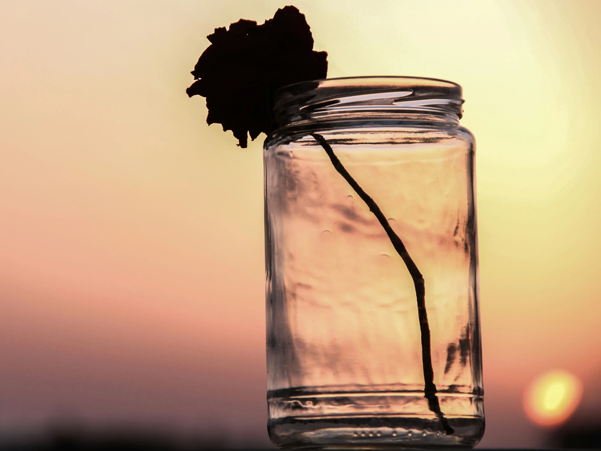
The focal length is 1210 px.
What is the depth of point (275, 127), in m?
0.48
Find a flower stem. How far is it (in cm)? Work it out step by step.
Pixel: (413, 274)
Edge pixels: (317, 134), (453, 432)
Apparent size = sqrt((453 - 317)**2 + (432 - 134)**2) = 328 px
True size ~ 11.7 cm
Depth = focal length * true size / apparent size = 1210 * 11.7 / 328 = 43.2 cm
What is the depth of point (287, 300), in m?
0.45
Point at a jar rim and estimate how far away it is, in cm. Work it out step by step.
Pixel: (367, 99)
Edge pixels: (275, 102), (460, 96)
Apparent size = sqrt((460 - 275)**2 + (102 - 96)**2) = 185 px
True size ~ 6.9 cm
Depth = focal length * true size / apparent size = 1210 * 6.9 / 185 = 45.1 cm
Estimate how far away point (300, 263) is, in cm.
44.8
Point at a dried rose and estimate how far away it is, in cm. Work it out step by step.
Pixel: (255, 71)
Edge pixels: (208, 114), (305, 22)
Apparent size = sqrt((305 - 208)**2 + (114 - 22)**2) = 134 px
True size ~ 5.1 cm
Depth = focal length * true size / apparent size = 1210 * 5.1 / 134 = 46.1 cm
